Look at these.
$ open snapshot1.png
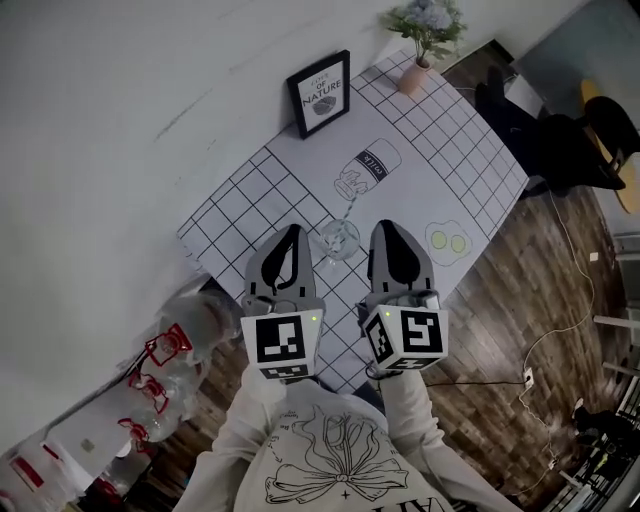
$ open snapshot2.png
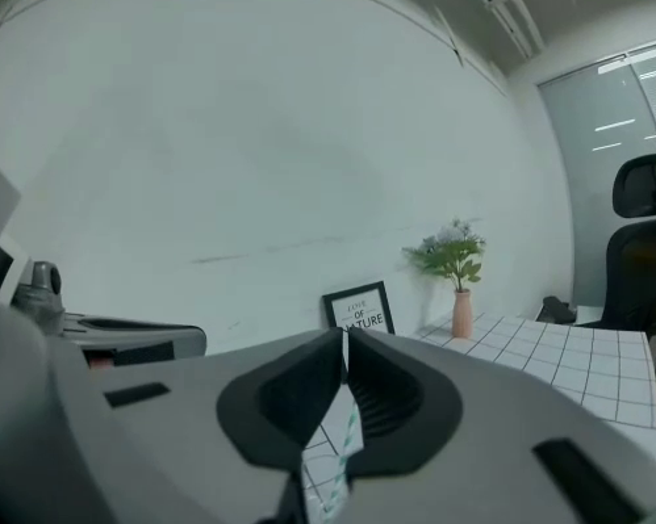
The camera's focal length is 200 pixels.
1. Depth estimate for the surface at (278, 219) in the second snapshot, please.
0.402 m
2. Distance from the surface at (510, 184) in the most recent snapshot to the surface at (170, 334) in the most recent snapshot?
1.588 m
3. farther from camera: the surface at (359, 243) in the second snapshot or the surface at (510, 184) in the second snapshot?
The surface at (510, 184) in the second snapshot
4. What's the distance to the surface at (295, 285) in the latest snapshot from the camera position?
0.427 m
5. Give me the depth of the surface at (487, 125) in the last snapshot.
0.789 m
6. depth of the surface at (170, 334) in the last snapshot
0.130 m
